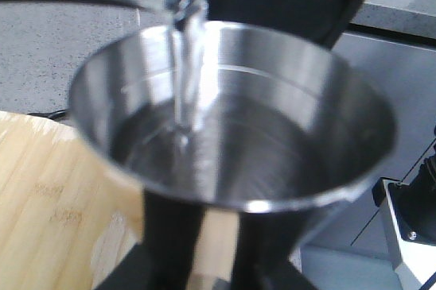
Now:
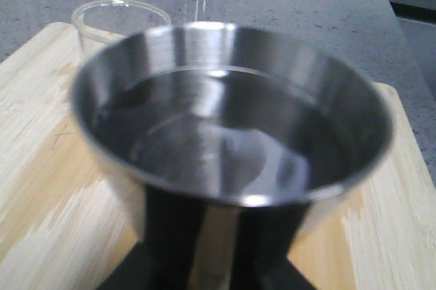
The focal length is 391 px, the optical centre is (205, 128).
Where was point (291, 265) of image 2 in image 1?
on the gripper
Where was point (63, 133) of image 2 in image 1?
out of view
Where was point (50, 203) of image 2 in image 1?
out of view
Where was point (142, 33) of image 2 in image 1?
moved
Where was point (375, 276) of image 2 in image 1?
out of view
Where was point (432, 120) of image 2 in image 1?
hidden
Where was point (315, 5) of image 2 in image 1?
hidden
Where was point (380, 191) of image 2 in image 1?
hidden
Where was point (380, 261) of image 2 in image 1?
out of view
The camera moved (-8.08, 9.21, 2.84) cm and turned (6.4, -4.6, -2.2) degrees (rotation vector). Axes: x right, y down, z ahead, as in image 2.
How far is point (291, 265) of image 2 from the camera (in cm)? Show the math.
In image 1: it moves with the camera, so can't triangulate
Estimated depth ≈ 7.8 cm
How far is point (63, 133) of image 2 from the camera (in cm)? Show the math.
In image 1: out of view, so can't triangulate
Estimated depth ≈ 21.7 cm
